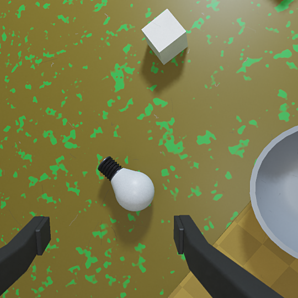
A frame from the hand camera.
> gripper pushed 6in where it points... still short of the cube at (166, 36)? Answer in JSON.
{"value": false}
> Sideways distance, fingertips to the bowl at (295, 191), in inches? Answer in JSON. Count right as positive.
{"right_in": 4.5}
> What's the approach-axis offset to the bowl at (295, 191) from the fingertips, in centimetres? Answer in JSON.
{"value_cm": 3.8}
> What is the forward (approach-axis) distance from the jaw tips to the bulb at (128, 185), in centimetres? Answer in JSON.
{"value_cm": 4.6}
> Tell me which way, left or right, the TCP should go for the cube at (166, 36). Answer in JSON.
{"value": "right"}
